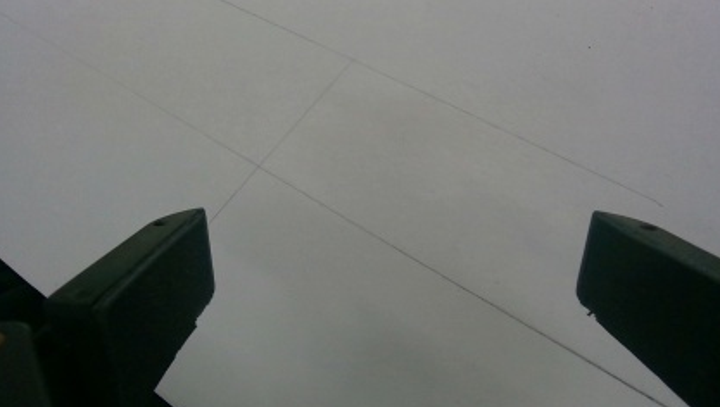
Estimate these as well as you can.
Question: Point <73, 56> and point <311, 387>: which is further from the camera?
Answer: point <73, 56>

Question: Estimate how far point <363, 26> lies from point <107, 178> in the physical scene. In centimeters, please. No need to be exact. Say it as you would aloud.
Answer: eighteen centimetres

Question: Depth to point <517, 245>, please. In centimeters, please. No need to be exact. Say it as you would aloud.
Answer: eighteen centimetres

